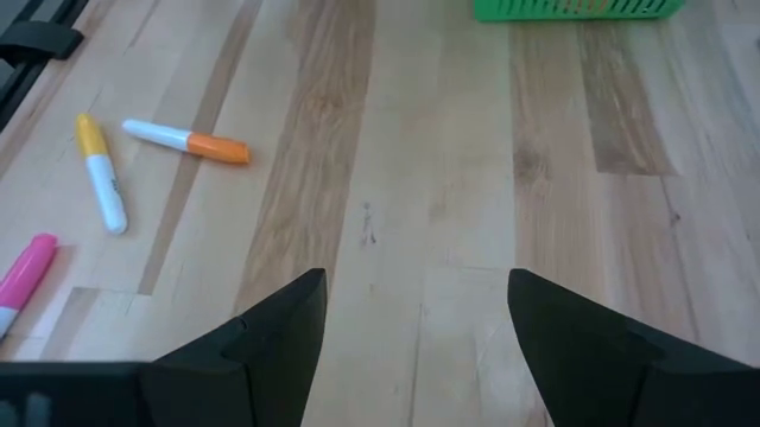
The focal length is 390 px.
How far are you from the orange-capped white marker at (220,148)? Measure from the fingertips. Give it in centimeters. Close to 15.5 cm.
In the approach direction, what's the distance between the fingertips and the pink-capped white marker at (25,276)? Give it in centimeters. Roughly 7.0 cm.
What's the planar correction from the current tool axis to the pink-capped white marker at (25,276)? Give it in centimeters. Shift 18.7 cm to the left and 4.0 cm down.
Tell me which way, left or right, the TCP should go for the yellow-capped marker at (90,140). It's left for the yellow-capped marker at (90,140).
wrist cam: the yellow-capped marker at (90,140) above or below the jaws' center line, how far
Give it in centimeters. Just 1.8 cm up.
